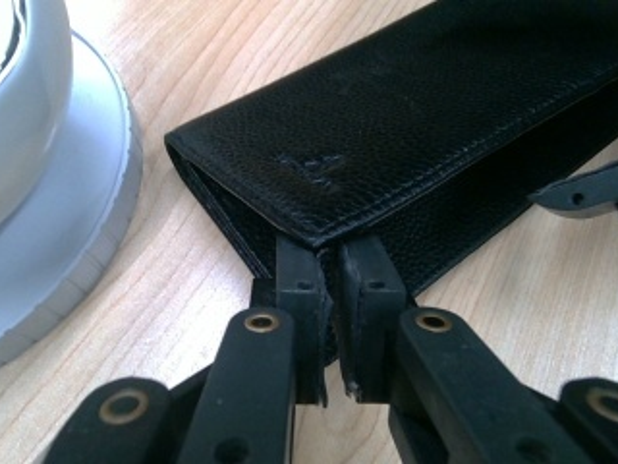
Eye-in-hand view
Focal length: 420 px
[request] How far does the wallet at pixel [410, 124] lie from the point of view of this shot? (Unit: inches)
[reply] The wallet at pixel [410, 124] is at a depth of 4.4 inches.
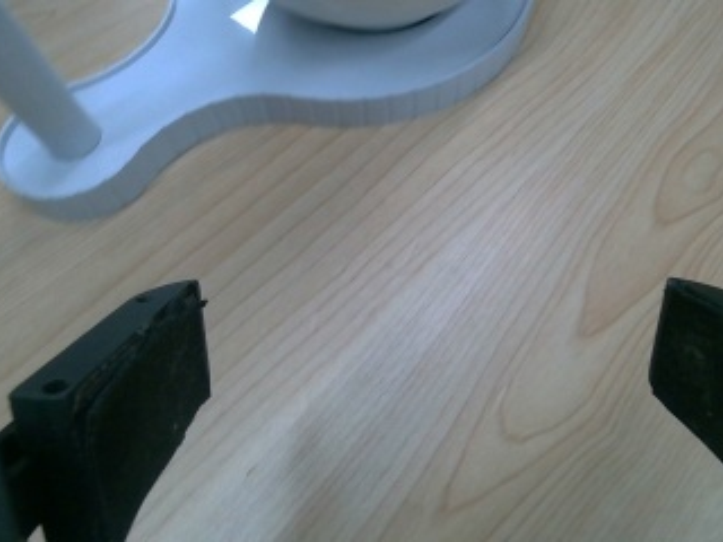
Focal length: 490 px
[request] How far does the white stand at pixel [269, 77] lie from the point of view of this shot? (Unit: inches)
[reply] The white stand at pixel [269, 77] is at a depth of 7.9 inches.
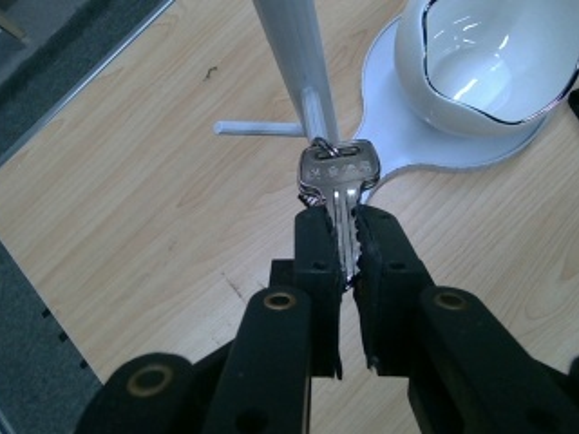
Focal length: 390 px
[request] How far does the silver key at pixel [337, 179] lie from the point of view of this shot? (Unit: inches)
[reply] The silver key at pixel [337, 179] is at a depth of 5.0 inches.
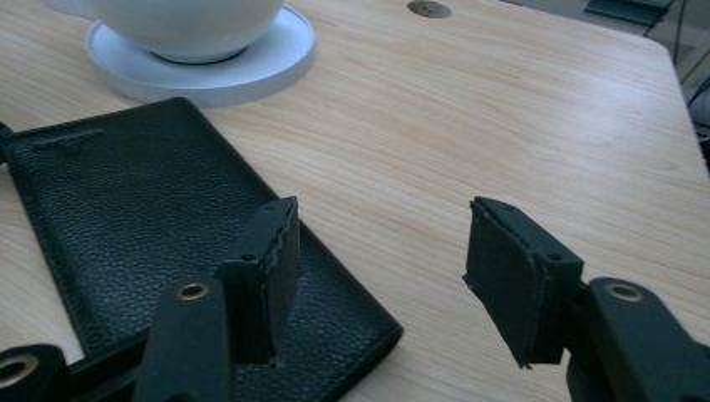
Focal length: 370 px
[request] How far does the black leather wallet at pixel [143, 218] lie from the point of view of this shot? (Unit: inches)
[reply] The black leather wallet at pixel [143, 218] is at a depth of 6.3 inches.
